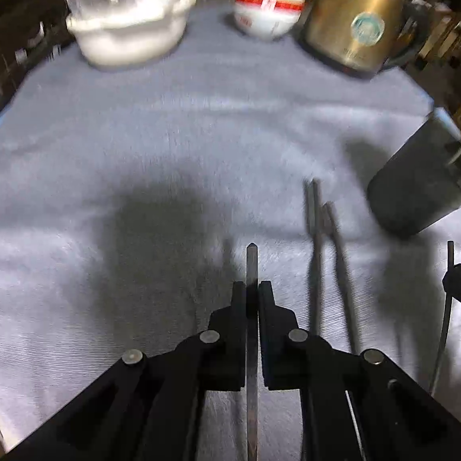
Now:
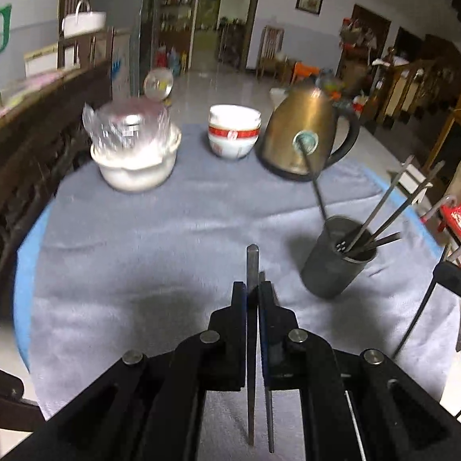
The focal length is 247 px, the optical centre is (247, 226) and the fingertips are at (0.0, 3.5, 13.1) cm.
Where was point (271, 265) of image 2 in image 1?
[323, 173]
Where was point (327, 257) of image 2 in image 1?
[432, 171]
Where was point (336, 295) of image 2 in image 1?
[411, 235]
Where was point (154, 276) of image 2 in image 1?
[142, 178]
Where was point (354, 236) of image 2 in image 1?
[453, 153]
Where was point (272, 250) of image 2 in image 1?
[325, 150]
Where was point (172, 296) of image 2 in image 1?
[169, 209]
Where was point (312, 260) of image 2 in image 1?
[388, 174]
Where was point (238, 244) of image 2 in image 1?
[273, 135]
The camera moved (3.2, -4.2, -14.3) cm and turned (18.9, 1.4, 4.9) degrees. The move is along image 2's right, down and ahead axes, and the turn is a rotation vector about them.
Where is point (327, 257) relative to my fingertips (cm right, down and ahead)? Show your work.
Same point in image 1: (432, 171)
Lens distortion: too large to triangulate
Depth by eye ≈ 29.7 cm
Right of the camera ≈ 10.0 cm
Down from the camera ≈ 4.0 cm
Offset = (right, down, depth) − fingertips = (10.0, 4.0, 29.7) − (0.0, 3.5, 13.1) = (10.0, 0.5, 16.6) cm
Between the fingers? no
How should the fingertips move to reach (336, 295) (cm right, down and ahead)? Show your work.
Same point in image 1: (411, 235)
Lens distortion: too large to triangulate
Depth by eye ≈ 34.3 cm
Right of the camera ≈ 13.2 cm
Down from the camera ≈ 10.5 cm
Offset = (right, down, depth) − fingertips = (13.2, 10.5, 34.3) − (0.0, 3.5, 13.1) = (13.2, 7.0, 21.2) cm
Between the fingers? no
